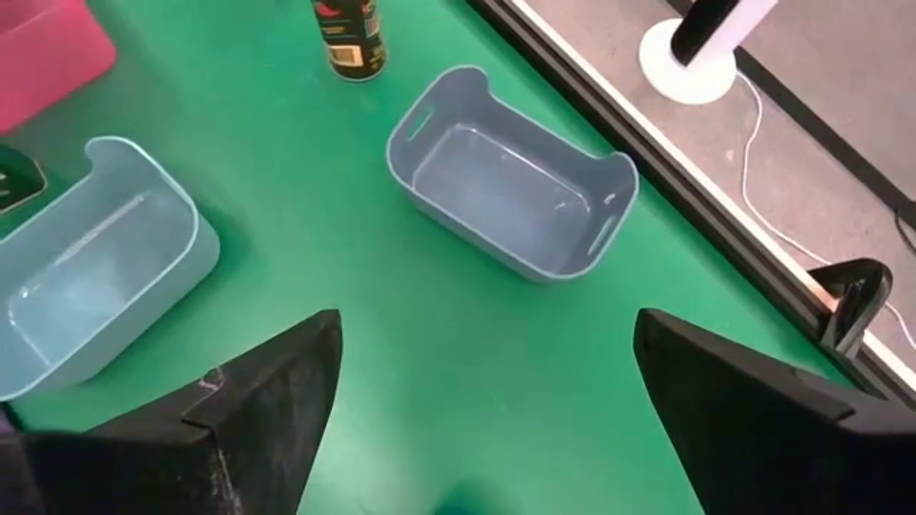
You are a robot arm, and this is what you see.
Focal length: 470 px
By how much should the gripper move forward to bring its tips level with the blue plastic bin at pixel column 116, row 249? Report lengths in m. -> Approximately 0.214 m.
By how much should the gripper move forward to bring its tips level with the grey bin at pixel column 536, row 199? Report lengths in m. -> Approximately 0.256 m.
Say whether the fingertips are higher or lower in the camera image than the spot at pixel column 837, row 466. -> The fingertips are higher in the camera image.
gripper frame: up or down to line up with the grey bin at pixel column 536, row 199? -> Move down.
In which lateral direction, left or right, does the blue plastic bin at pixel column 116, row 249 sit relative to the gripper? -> From what I can see, left.
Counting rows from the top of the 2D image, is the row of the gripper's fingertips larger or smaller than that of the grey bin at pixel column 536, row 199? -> The row number is larger for the gripper's fingertips.
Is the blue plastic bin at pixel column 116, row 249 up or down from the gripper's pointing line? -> Go down.
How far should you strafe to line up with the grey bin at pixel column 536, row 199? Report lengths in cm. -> My estimate is 5.0 cm right.
